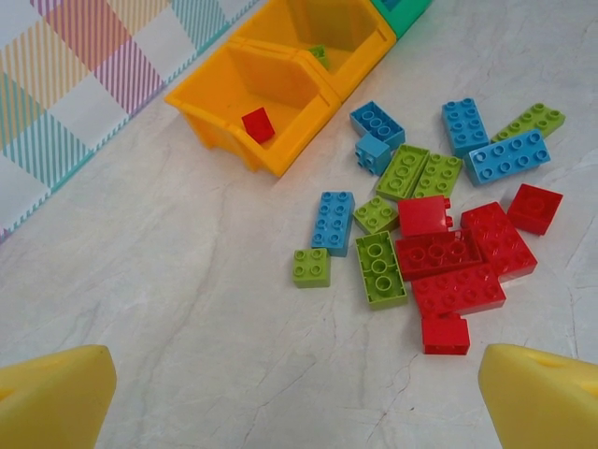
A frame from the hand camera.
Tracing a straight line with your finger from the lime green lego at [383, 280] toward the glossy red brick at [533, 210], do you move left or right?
right
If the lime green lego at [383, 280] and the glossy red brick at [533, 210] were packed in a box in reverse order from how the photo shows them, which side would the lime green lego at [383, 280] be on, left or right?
right
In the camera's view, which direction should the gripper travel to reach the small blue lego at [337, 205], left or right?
right
